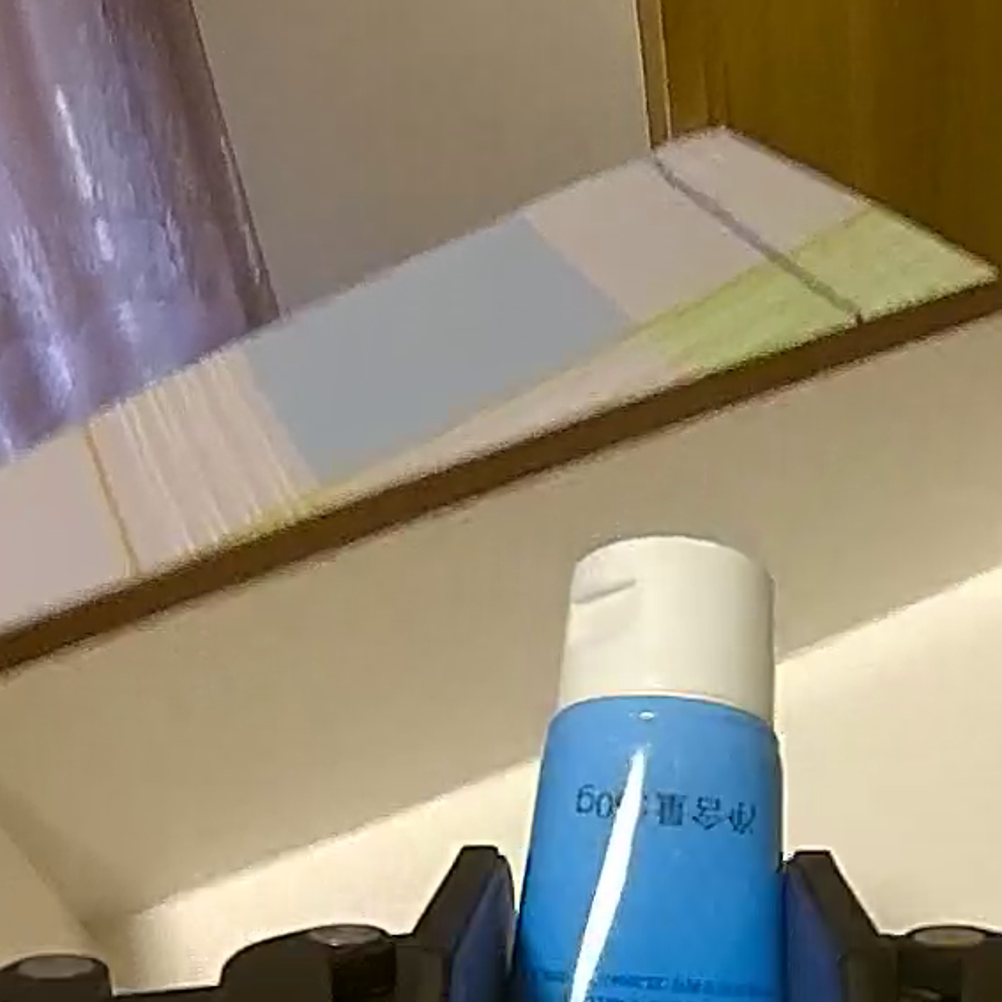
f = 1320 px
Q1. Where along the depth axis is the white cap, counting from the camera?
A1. approximately 15.3 cm

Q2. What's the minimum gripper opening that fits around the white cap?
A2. approximately 2.4 cm

